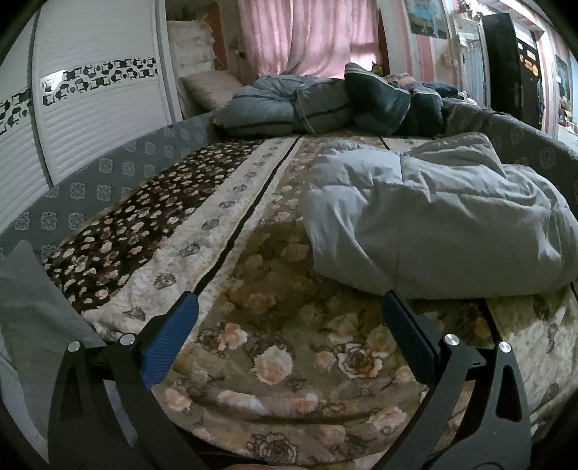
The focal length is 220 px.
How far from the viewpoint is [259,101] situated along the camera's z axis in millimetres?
1191

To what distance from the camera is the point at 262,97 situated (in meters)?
1.204

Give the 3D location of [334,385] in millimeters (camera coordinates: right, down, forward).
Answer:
(47, 158, 185)

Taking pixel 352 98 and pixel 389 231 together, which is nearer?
pixel 389 231

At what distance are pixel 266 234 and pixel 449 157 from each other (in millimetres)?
363

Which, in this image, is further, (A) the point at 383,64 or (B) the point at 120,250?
(A) the point at 383,64

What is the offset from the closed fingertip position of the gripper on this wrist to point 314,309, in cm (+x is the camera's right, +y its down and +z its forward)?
(3.4, 6.5, 14.5)

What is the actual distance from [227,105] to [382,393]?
1533 mm

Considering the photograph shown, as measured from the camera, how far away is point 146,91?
40.62 inches

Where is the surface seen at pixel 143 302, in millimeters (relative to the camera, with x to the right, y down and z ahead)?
(-241, 117, 298)

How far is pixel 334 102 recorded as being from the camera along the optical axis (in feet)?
3.518

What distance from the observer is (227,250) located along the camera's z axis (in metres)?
0.410

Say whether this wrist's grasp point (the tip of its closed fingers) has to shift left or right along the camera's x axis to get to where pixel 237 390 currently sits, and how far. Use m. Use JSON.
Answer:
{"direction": "left", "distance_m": 0.053}

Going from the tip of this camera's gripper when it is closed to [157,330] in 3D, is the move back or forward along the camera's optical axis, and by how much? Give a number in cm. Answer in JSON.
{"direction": "back", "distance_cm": 6.1}

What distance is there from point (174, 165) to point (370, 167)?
3.449ft

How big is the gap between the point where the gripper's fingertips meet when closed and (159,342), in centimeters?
8.1

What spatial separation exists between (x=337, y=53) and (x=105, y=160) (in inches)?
80.23

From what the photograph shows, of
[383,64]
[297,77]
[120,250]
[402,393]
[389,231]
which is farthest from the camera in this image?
[383,64]

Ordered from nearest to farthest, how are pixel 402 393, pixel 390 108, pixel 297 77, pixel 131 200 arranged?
1. pixel 402 393
2. pixel 131 200
3. pixel 390 108
4. pixel 297 77

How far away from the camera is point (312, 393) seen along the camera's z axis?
182mm

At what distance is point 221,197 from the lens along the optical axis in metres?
0.626

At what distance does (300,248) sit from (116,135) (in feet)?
4.270

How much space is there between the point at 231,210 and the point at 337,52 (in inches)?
78.40

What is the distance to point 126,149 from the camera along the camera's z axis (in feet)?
2.604

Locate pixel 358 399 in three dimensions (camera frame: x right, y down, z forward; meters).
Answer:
(0.066, 0.161, 0.161)

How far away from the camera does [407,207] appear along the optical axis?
0.228 meters

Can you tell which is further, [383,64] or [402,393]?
[383,64]
